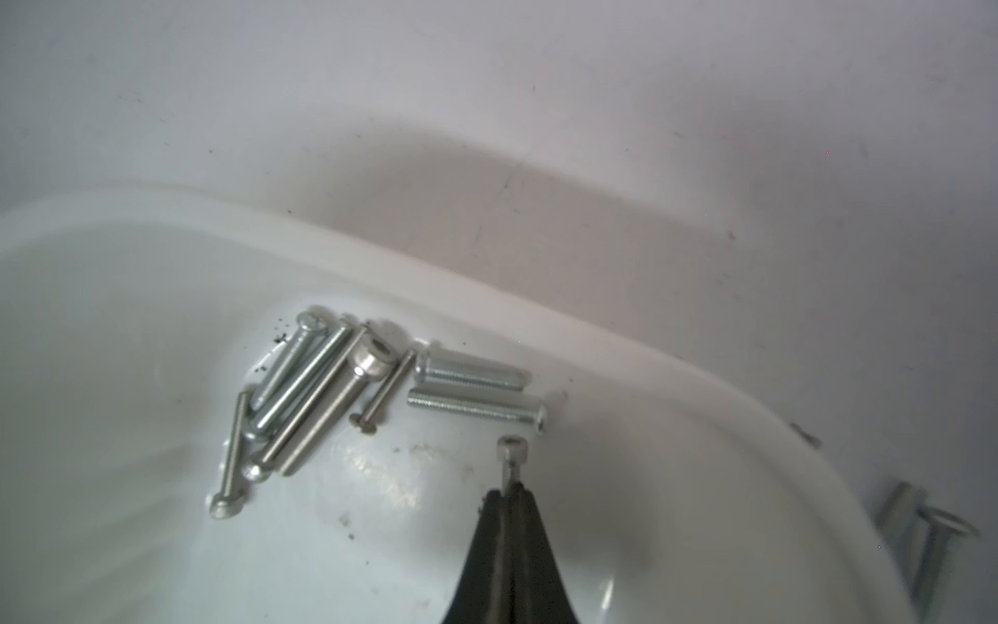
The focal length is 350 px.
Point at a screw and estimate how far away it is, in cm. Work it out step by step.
Pixel: (424, 397)
Edge pixels: (411, 389), (547, 419)
Size in pixels = √((547 - 411)² + (419 - 389)²) = 139 px
Real size ≈ 4.2 cm
Distance = focal length · real size / size in pixels = 350 · 4.2 / 139 = 10.6 cm
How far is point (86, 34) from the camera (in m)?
0.122
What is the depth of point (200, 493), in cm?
11.2
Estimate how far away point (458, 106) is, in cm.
11.6
